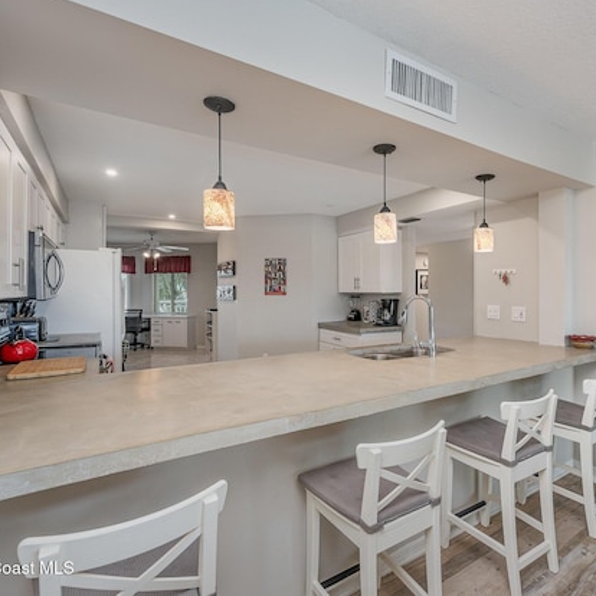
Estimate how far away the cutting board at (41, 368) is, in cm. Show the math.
Endpoints: (7, 372), (86, 365)
Actual span ≈ 37.0 cm
Apparent span = √((86 - 7)² + (372 - 365)²) = 79 px
Focal length ≈ 390 px
Distance = focal length × actual span / apparent span = 390 × 37.0 / 79 = 182.7 cm
